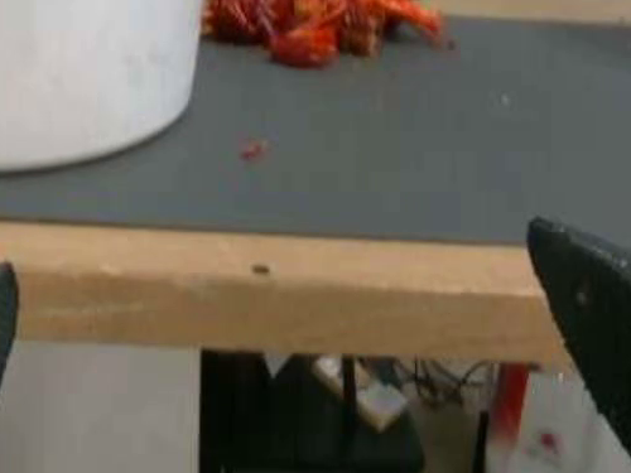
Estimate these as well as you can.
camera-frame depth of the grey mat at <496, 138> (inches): 13
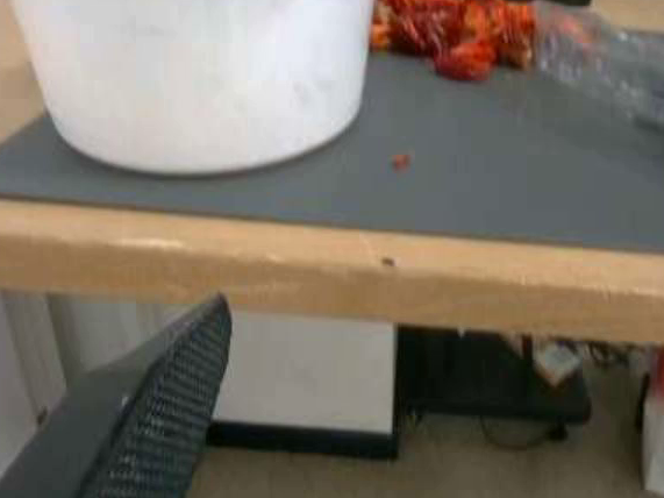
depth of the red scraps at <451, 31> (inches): 20
